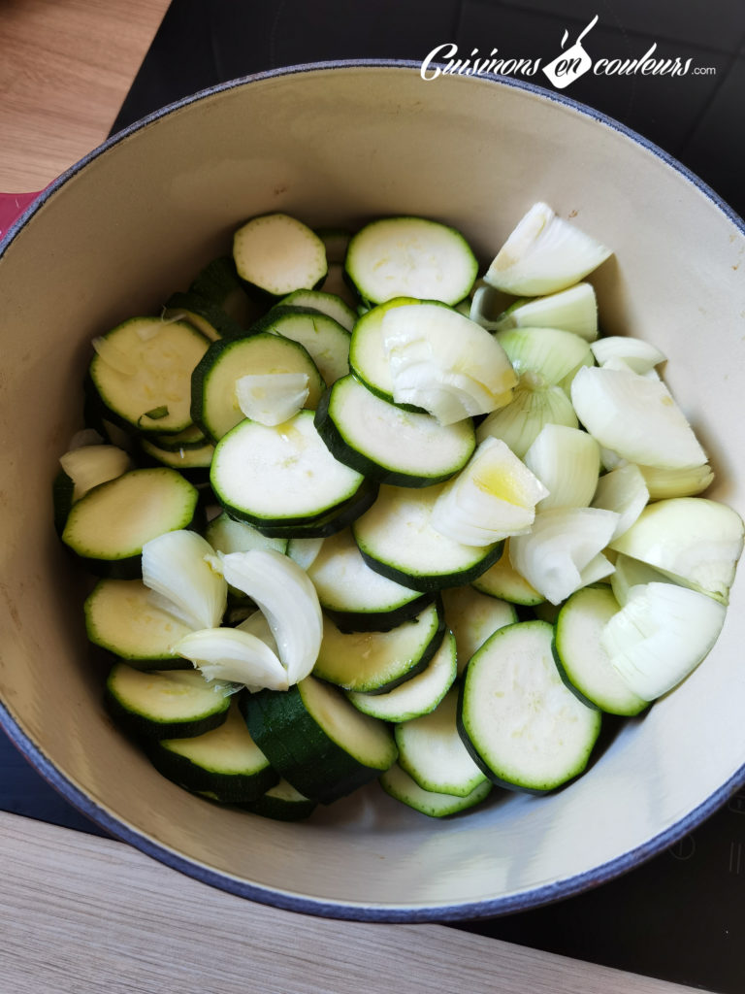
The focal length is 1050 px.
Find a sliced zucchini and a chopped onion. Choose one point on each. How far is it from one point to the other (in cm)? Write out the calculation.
Sliced zucchini: pixel (524, 712), depth ≈ 33.5 cm
Chopped onion: pixel (281, 605), depth ≈ 32.7 cm
Gap in the image plane ≈ 8.5 cm
Depth gap = 33.5 − 32.7 = 0.8 cm
Distance = √(gap in the image plane² + depth gap²) = √(8.5² + 0.8²) = 8.5 cm
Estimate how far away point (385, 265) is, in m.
0.387
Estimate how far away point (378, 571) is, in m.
0.338
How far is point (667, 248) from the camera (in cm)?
35.3
